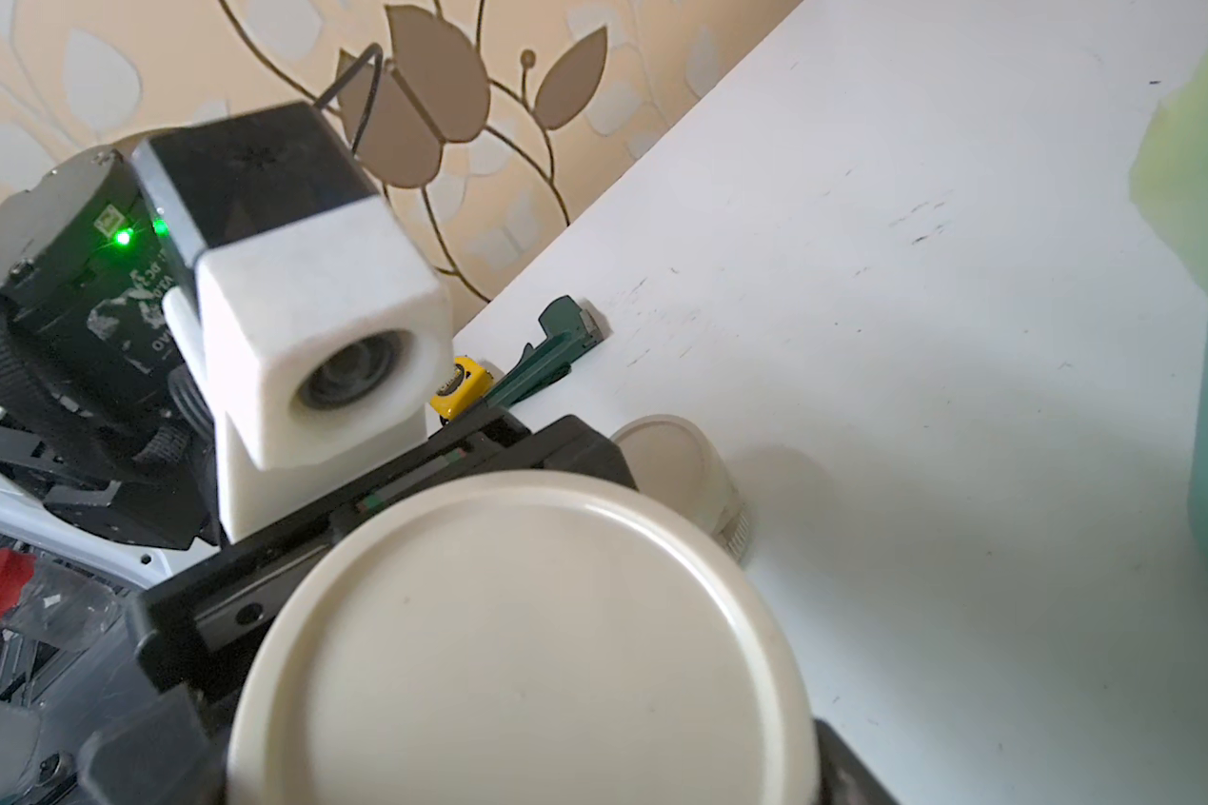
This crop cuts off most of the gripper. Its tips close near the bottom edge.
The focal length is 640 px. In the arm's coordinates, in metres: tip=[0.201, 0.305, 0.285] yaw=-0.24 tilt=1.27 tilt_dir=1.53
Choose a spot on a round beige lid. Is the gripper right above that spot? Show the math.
Round beige lid: at (521, 781)
Going straight down, the gripper lands at: (517, 763)
Error right in the image ≈ 0.006 m
Error up in the image ≈ -0.005 m
Image right, in the arm's axes = (cos(yaw), sin(yaw)) = (cos(-0.24), sin(-0.24)) = (0.971, -0.238)
Image up, in the arm's axes = (-sin(yaw), cos(yaw)) = (0.238, 0.971)
Move = error right × image right + error up × image up = 0.006 × (0.971, -0.238) + (-0.005) × (0.238, 0.971) = (0.005, -0.006) m
New position = tip + move = (0.201, 0.305) + (0.005, -0.006) = (0.206, 0.299) m
Distance to move = √(0.005² + (-0.006)²) = 0.008 m
Lined up (within 0.02 m)? 0.008 < 0.02, so yes
